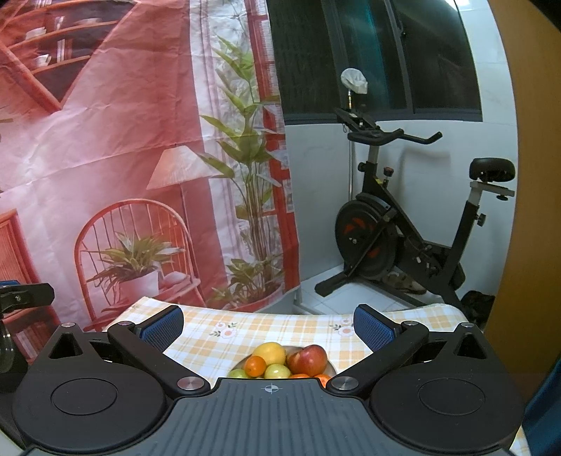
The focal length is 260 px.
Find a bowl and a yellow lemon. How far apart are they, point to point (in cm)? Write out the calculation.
Bowl: pixel (331, 368), depth ≈ 40.4 cm
Yellow lemon: pixel (270, 353), depth ≈ 43.0 cm
Gap across the image ≈ 10.7 cm
Depth gap = 43.0 - 40.4 = 2.6 cm
Straight-line distance = √(gap across the image² + depth gap²) = √(10.7² + 2.6²) = 11.0 cm
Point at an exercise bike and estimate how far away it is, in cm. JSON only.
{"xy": [403, 228], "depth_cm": 115.5}
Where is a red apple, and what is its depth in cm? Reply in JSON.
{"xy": [310, 360], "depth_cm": 39.4}
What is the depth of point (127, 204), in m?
0.71
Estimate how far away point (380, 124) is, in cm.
134.3
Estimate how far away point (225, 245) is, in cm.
97.8
